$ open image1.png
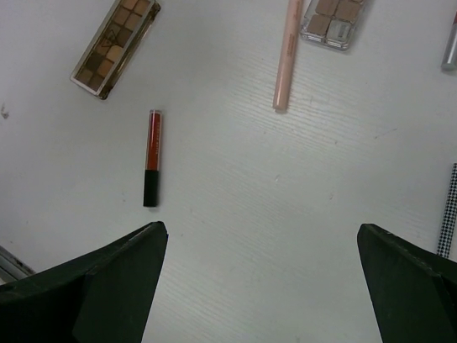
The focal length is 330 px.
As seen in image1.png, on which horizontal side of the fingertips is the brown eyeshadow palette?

Left.

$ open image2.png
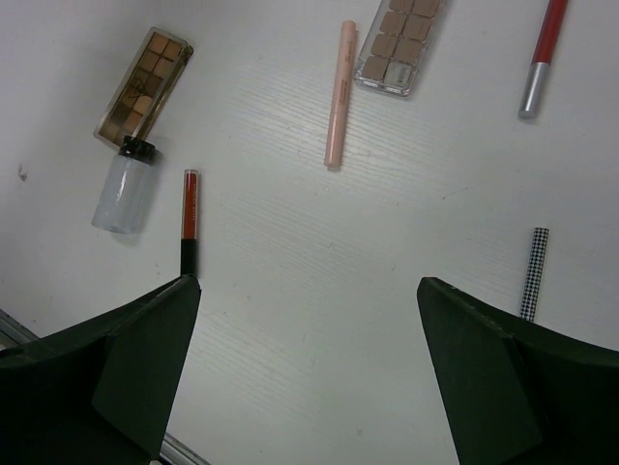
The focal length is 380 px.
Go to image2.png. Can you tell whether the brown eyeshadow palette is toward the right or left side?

Left.

